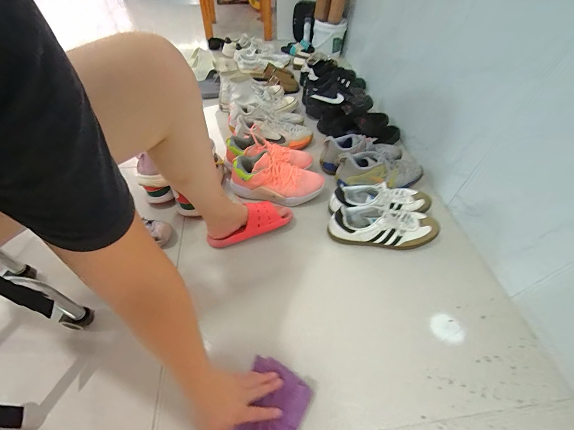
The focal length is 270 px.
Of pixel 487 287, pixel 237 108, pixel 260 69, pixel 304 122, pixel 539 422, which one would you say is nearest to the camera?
pixel 539 422

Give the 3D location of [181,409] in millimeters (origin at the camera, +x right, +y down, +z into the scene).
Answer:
(-203, 375, 518)

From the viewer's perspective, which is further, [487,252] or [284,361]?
[487,252]

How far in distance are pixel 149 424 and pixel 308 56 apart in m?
1.897

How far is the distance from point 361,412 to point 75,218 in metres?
0.571

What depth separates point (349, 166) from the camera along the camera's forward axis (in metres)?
0.880

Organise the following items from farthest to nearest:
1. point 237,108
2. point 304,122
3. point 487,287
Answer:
point 304,122 → point 237,108 → point 487,287

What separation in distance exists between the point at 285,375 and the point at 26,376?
0.516 m

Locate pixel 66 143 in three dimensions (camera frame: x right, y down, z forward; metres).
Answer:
(-0.158, -0.052, 0.193)

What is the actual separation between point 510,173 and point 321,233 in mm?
520

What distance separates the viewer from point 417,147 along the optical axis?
1.056 metres

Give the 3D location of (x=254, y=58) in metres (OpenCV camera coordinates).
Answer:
(-0.192, -0.920, 1.580)

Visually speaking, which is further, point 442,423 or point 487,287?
point 487,287

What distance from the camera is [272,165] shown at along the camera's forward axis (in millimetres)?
827

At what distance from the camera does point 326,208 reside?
87.1 cm

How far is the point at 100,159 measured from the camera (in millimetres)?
229

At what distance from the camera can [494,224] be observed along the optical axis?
0.737 meters

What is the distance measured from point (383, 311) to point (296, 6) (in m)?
2.046

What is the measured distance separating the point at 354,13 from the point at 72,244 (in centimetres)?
208.3

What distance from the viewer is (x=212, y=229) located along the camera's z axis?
0.733 m

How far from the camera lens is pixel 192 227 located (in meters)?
0.799

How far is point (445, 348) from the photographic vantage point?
1.944 feet
